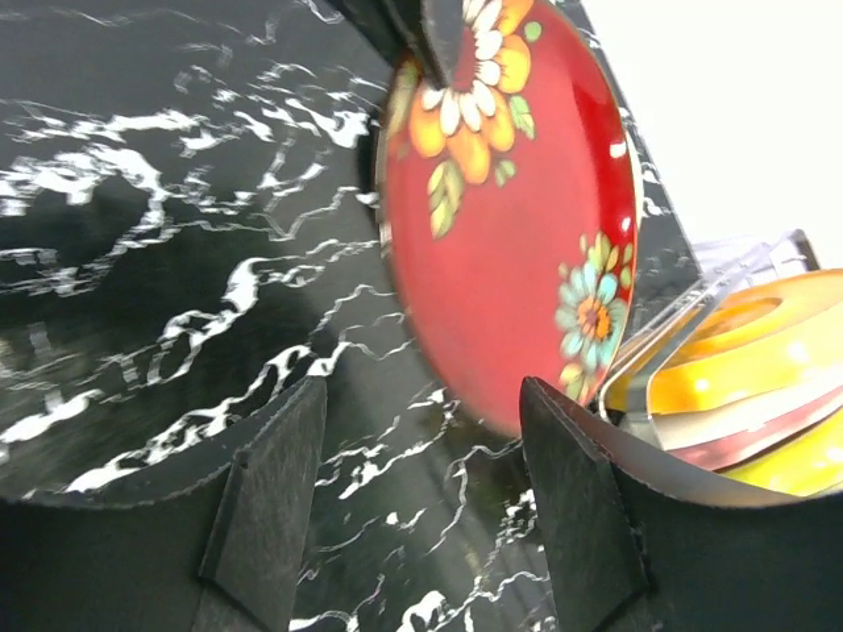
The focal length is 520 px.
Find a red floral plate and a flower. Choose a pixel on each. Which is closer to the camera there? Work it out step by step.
Red floral plate: pixel (505, 167), depth: about 18.8 cm
Flower: pixel (589, 315), depth: about 21.4 cm
Comparison: 18.8 < 21.4
Answer: red floral plate
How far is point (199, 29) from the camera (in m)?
0.304
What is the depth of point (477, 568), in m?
0.330
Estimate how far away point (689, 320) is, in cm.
36.3
